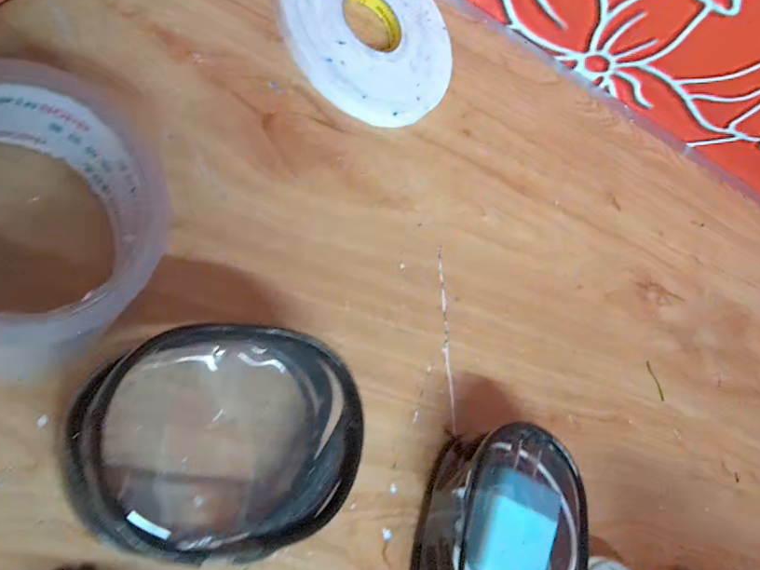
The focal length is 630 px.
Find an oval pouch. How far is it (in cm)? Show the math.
Pixel: (502, 529)
Edges: (414, 542), (587, 560)
Size in the image = sqrt((587 - 414)**2 + (560 - 542)**2) = 174 px
True size ~ 8.5 cm
Depth = focal length * true size / size in the image = 630 * 8.5 / 174 = 30.8 cm
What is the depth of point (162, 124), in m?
0.286
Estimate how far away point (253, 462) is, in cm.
26.0
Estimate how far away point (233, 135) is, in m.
0.306
